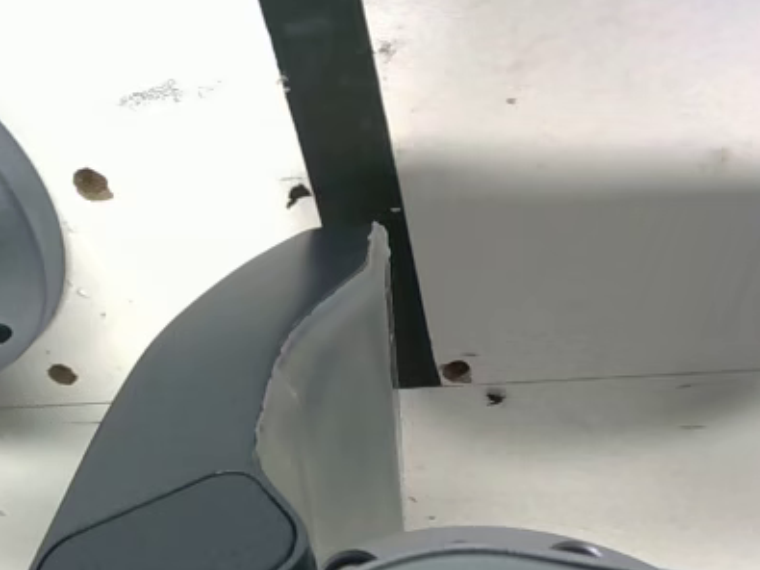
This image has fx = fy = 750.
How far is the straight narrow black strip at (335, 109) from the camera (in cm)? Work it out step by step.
Physical size ≈ 1.9 cm
Edges: (294, 121), (381, 96)
Size in the image = √((381 − 294)² + (121 − 96)²) = 91 px
Depth = focal length × physical size ÷ size in the image = 750 × 1.9 ÷ 91 = 15.7 cm
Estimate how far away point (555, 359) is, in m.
0.196
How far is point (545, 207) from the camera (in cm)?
16.7
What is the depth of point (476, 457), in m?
0.224
